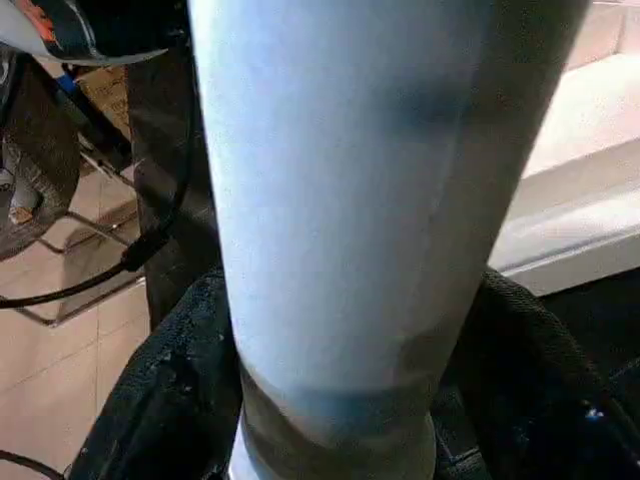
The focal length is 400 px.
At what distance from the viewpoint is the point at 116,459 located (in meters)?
0.054

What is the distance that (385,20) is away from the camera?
0.038m

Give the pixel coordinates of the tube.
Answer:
[372, 199]

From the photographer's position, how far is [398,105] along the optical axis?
42 millimetres

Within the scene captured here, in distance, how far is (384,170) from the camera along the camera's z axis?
4.6cm

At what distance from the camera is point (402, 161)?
1.79 inches
